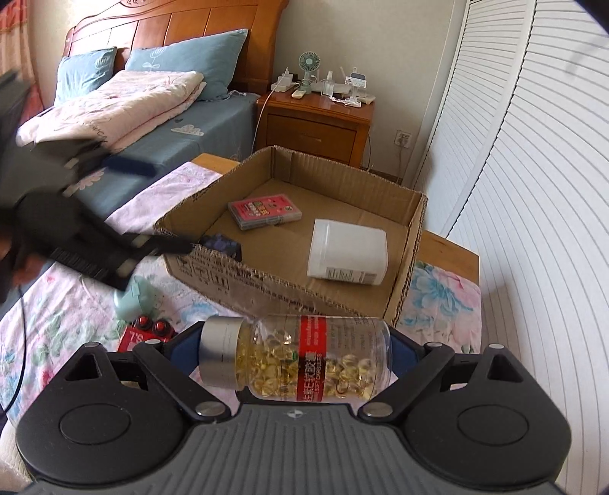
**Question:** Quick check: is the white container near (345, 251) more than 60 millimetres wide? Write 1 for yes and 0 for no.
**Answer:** 1

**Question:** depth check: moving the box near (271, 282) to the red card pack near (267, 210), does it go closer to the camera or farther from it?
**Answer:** farther

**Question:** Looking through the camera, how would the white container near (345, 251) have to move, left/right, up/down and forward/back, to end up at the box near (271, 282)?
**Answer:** 72 millimetres to the left, 27 millimetres down, 56 millimetres back

